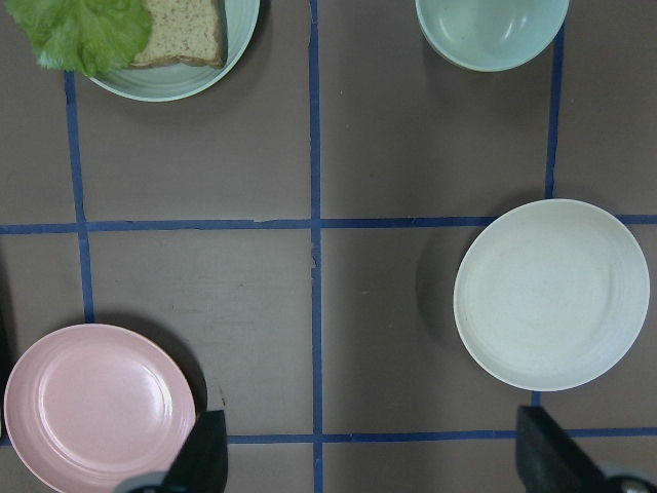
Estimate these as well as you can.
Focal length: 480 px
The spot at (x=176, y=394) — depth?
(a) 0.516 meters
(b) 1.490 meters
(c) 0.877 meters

a

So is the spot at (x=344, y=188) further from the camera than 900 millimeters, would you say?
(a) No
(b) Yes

a

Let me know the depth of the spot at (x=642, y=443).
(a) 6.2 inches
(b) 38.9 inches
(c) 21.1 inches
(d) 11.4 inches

c

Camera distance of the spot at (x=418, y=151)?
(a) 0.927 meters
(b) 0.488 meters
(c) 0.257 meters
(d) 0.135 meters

b

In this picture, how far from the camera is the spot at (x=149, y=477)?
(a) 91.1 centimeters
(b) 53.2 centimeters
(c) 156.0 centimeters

b

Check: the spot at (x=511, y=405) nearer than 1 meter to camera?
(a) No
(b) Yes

b

